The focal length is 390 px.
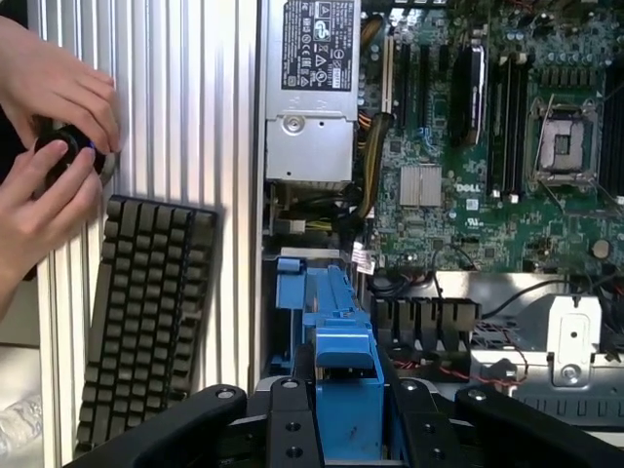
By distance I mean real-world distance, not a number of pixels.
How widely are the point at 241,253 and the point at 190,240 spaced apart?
60mm

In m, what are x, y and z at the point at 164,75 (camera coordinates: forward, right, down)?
(0.447, -0.173, -0.191)

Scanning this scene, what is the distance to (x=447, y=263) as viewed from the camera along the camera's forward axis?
432 mm

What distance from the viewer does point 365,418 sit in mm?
115

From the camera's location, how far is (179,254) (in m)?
0.422

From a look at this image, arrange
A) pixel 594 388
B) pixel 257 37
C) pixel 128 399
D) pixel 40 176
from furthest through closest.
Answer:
1. pixel 128 399
2. pixel 40 176
3. pixel 594 388
4. pixel 257 37

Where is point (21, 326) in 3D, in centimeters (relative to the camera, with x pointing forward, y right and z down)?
(60.6, -46.3, 14.0)

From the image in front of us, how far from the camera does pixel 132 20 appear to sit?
44.2 cm

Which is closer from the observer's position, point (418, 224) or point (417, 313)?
point (417, 313)

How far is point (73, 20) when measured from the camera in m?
0.445

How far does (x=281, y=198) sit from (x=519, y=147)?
0.276 m

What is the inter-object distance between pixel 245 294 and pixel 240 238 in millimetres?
67

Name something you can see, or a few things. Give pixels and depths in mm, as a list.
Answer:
- keyboard (146,311): 428 mm

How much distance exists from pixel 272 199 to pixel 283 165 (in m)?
0.035

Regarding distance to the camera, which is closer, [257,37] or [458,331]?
[257,37]

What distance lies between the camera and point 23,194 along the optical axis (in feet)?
1.273

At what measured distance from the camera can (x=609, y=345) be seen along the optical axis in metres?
0.364

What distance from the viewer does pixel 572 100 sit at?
0.417 metres
